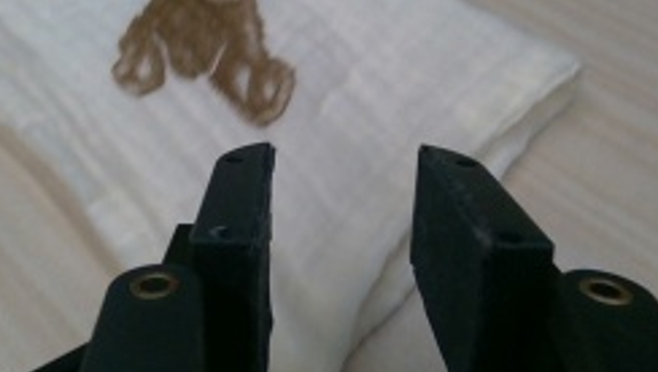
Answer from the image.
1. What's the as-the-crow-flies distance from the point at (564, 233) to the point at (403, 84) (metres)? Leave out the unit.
0.063
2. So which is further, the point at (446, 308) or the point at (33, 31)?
point at (33, 31)
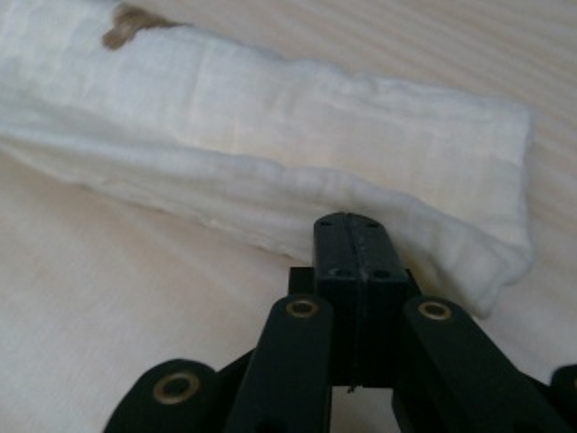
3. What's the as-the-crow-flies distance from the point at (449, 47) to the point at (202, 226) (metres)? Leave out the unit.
0.114
